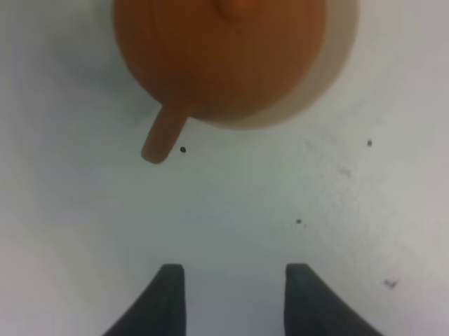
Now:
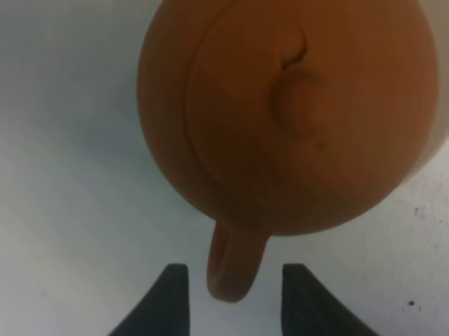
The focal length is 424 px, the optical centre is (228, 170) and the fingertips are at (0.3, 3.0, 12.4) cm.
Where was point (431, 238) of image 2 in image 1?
[318, 168]
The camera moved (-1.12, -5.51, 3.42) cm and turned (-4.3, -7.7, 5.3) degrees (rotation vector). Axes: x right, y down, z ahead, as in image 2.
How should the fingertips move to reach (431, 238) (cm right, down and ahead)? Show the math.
Same point in image 1: (318, 168)
Lens distortion: small
Without the rotation = (318, 168) rotated by (4.3, 7.7, -5.3) degrees = (378, 124)
Parallax in y = 124 − 238 = -114 px
Pixels from centre = 124 − 170 = -46 px
Depth = (focal length × move down − pixels from centre × move ahead) / parallax = (424 × (-5.51) − (-46) × 3.42) / (-114) = (-2336.24 − (-157.32)) / (-114) = -2178.92 / (-114) = 19.1 cm
Right of the camera ≈ 9.0 cm
Down from the camera ≈ 3.0 cm
From the fingertips = (right, down, depth) − fingertips = (9.0, 3.0, 19.1) − (0.3, 3.0, 12.4) = (8.7, 0.0, 6.7) cm
Between the fingers? no
